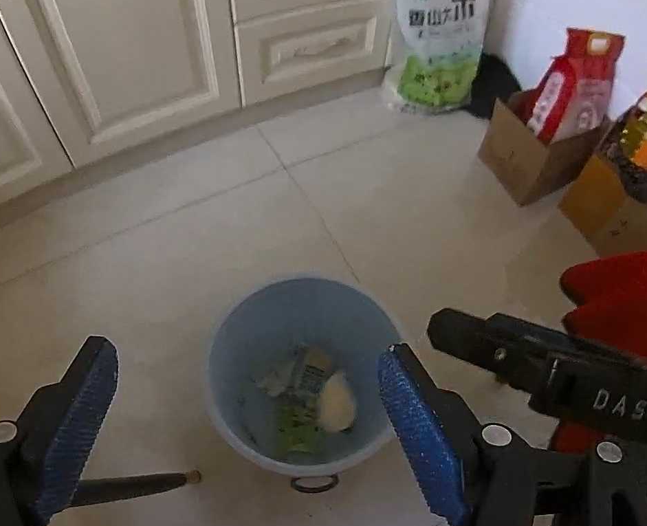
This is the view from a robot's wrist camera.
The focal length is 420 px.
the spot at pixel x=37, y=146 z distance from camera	69.7 centimetres
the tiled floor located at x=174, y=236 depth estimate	84.3 centimetres
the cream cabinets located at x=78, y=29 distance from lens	56.3 centimetres
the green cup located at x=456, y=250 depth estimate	not found
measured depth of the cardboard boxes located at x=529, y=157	84.9 centimetres
